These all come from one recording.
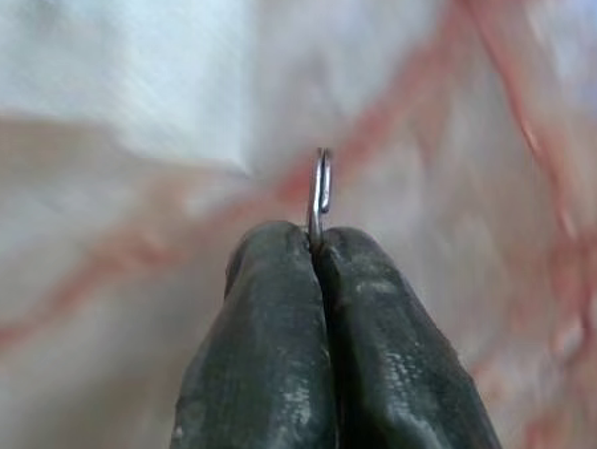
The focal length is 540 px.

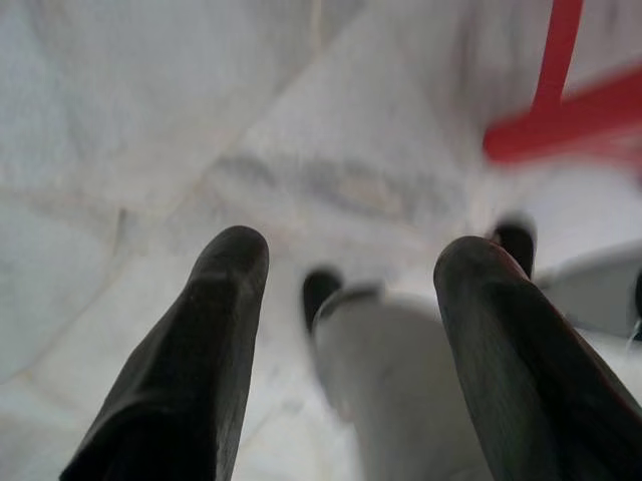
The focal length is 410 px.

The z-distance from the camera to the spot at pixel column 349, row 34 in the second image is 594 millimetres.
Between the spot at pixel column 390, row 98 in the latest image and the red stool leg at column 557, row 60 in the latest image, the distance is 219 millimetres.
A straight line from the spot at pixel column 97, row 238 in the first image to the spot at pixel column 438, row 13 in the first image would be 122 millimetres long.
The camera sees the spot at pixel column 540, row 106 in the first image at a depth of 217 millimetres.
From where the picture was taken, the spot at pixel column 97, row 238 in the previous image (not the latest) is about 121 millimetres away.
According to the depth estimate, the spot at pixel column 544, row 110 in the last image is 511 millimetres from the camera.
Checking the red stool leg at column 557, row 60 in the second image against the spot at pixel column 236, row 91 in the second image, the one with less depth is the red stool leg at column 557, row 60 in the second image.
